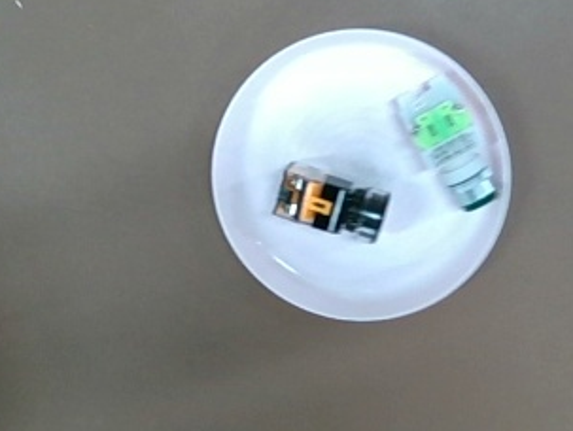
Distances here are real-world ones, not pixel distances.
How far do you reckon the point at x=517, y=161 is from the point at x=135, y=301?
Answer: About 27.0 cm
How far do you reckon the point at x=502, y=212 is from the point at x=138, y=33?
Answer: About 25.0 cm
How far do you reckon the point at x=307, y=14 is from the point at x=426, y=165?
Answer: About 11.9 cm
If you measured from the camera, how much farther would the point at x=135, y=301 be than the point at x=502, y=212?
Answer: About 7.1 cm
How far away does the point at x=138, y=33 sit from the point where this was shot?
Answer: About 47.0 cm
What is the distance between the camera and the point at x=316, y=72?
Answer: About 45.6 cm
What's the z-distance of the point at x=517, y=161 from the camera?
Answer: About 45.2 cm
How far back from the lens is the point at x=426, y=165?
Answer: About 46.0 cm
